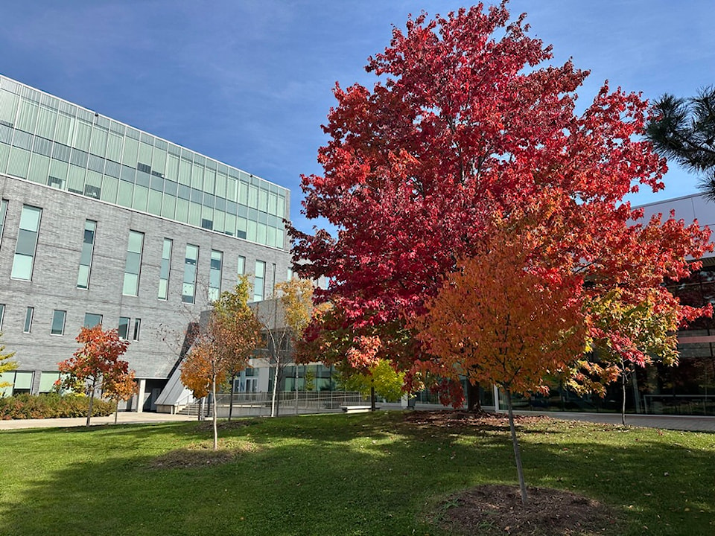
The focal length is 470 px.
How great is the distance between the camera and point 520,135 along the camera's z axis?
12859mm

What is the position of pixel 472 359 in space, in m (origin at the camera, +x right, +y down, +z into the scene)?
(1.69, 1.34, 6.95)

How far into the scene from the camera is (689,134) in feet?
31.1

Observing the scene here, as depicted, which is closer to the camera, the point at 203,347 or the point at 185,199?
the point at 203,347

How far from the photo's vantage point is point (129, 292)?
38.9 m

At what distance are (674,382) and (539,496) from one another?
15.4 meters

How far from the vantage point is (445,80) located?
42.1 feet

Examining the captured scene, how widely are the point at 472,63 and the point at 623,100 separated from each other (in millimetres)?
4042

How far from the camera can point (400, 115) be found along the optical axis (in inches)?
558

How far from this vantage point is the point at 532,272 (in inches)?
310

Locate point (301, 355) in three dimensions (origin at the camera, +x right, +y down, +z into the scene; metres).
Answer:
(-1.90, 2.95, 15.99)

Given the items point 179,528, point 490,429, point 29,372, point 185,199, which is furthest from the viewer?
point 185,199

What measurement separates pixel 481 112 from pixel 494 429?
8487mm

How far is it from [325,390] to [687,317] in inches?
1030

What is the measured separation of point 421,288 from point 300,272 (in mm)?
3507

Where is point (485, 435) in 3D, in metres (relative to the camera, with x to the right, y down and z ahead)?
(3.33, 4.34, 12.28)

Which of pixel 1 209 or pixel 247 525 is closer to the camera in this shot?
pixel 247 525

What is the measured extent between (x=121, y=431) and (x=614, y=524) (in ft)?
54.7

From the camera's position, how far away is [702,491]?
7.27 meters

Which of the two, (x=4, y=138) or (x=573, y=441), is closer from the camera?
(x=573, y=441)

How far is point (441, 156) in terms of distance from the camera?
13.6m

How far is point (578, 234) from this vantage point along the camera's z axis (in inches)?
398

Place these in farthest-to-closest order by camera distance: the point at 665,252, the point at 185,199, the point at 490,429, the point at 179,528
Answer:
the point at 185,199 → the point at 490,429 → the point at 665,252 → the point at 179,528
